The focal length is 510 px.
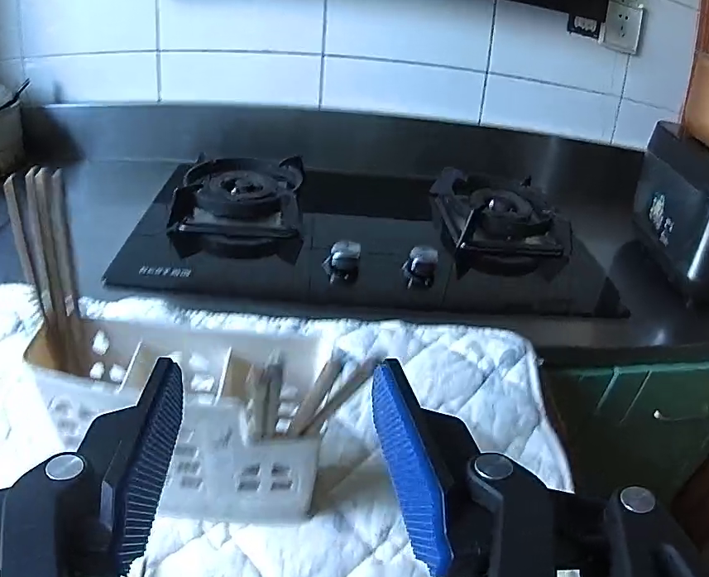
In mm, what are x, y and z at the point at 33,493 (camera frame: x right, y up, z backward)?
(-49, -34, -65)

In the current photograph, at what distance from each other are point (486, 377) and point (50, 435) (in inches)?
16.67

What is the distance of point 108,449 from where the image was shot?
81 millimetres

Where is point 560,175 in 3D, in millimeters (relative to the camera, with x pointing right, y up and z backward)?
(453, 233, -1025)

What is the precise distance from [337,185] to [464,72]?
0.344 m

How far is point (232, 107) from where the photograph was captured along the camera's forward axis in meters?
0.927

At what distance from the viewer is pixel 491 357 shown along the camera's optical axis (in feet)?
1.768

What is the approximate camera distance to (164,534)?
0.330 m

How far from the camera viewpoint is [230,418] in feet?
0.913

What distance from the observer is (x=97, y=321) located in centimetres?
31.3

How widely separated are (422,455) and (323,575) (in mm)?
293

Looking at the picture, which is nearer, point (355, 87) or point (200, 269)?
point (200, 269)

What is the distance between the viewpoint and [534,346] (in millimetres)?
611

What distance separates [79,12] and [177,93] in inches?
10.94

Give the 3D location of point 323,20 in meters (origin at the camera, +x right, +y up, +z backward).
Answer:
(-0.046, 0.500, -0.862)

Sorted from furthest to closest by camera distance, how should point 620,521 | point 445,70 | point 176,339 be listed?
point 445,70
point 176,339
point 620,521

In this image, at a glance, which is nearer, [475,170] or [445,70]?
[445,70]

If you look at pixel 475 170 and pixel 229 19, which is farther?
pixel 475 170

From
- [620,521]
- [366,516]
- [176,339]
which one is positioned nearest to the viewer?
[620,521]

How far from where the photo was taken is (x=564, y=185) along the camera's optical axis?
1.038 metres

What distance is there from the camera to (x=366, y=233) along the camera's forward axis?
0.790m

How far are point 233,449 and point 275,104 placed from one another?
0.784 meters

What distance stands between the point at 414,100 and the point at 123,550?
995mm
